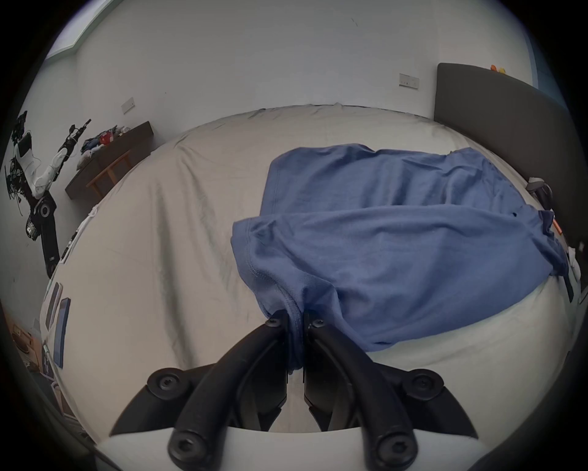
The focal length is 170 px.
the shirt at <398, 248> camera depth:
14.9cm
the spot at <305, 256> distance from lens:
15.7cm
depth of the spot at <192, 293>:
14.5cm
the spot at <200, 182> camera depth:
30.2cm
